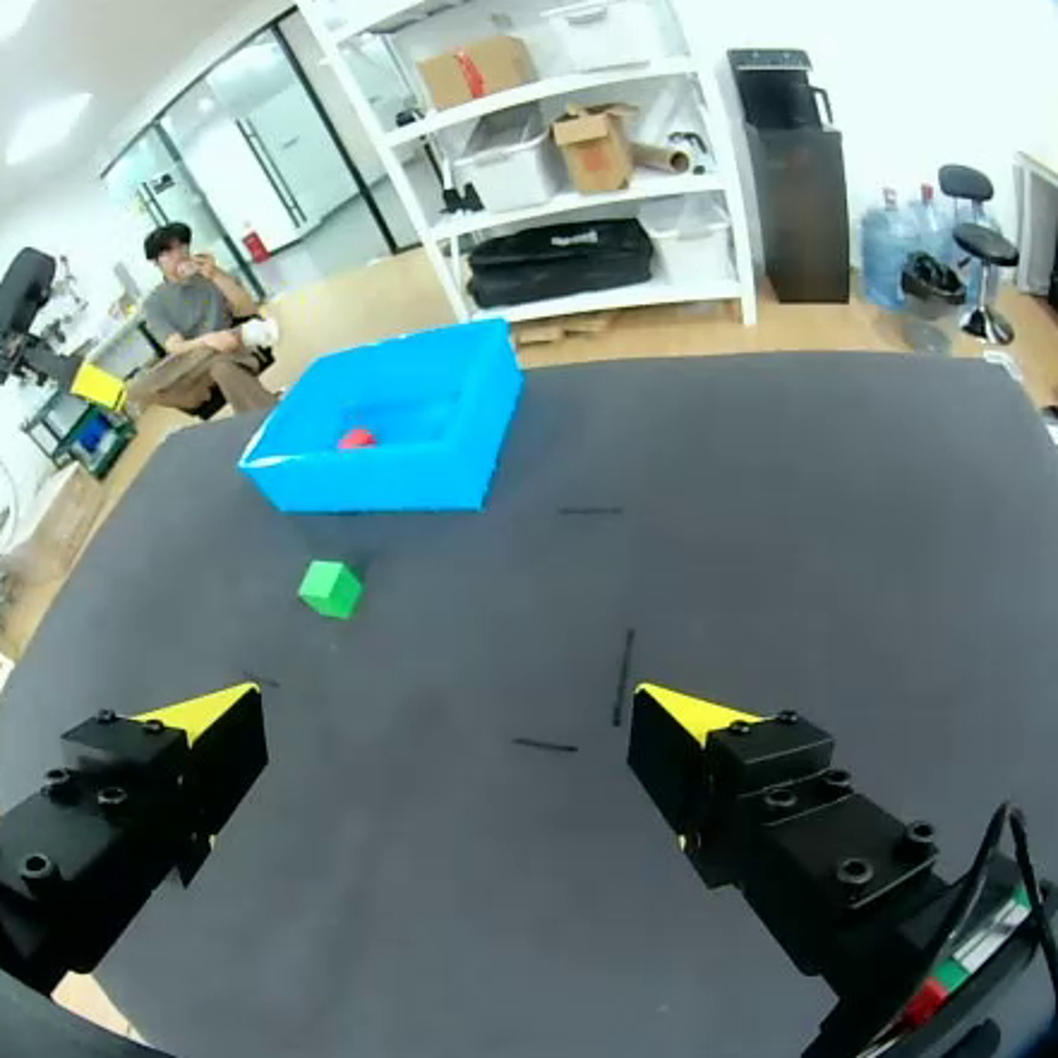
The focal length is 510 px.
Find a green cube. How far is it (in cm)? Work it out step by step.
Pixel: (329, 588)
Endpoints: (304, 574), (358, 601)
Span in pixels = sqrt((358 - 304)^2 + (601 - 574)^2) = 60 px
Real span ≈ 4.5 cm
Depth = focal length * real span / span in pixels = 510 * 4.5 / 60 = 38.2 cm
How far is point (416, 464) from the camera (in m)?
0.36
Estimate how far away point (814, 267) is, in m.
1.35
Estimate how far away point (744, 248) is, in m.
1.34
